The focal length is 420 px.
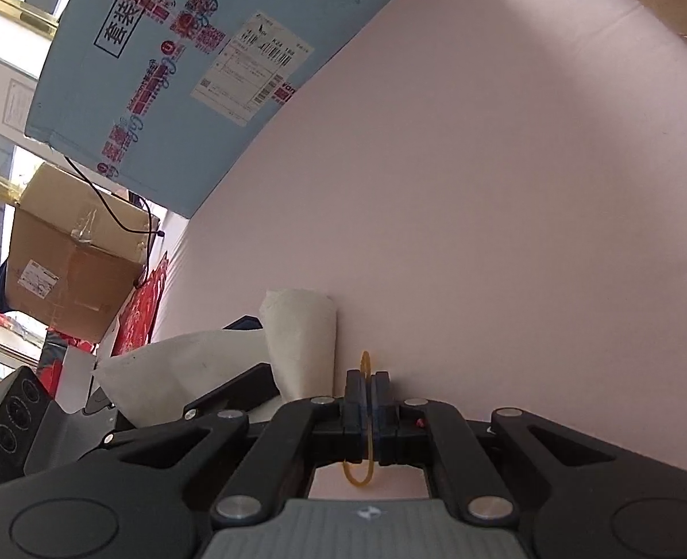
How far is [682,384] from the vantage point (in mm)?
84

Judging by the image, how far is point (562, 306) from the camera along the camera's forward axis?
4.86 inches

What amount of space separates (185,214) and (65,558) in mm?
573

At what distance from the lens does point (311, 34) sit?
377mm

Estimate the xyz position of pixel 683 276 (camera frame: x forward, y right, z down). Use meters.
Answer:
(0.094, 0.095, -0.001)

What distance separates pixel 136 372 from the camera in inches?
8.77

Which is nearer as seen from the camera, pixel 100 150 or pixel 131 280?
pixel 100 150

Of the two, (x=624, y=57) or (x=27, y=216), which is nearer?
(x=624, y=57)

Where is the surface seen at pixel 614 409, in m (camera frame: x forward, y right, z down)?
(0.098, 0.074, 0.036)

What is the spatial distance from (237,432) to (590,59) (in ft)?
0.624

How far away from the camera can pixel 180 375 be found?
227 millimetres

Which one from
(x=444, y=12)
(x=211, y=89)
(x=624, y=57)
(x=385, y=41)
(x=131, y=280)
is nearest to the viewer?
(x=624, y=57)

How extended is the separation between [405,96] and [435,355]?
0.173 metres

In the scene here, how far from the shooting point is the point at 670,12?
0.326 feet

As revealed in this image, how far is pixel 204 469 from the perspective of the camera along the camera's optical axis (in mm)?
68

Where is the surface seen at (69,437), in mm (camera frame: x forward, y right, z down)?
(222, -176, 100)

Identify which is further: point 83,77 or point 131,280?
point 131,280

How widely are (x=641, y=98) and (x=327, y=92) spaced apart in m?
0.288

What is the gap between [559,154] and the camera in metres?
0.145

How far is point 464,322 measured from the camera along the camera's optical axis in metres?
0.152

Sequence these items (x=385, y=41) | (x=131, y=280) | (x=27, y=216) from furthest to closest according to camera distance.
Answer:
(x=131, y=280)
(x=27, y=216)
(x=385, y=41)

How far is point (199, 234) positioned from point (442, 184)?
373 mm

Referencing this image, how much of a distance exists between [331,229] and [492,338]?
0.138 metres
